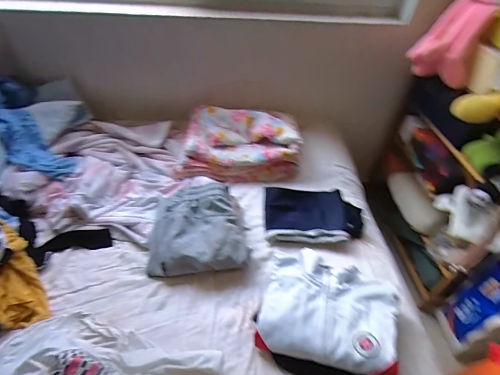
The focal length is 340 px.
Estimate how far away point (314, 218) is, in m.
1.090
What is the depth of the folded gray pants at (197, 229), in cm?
100.4
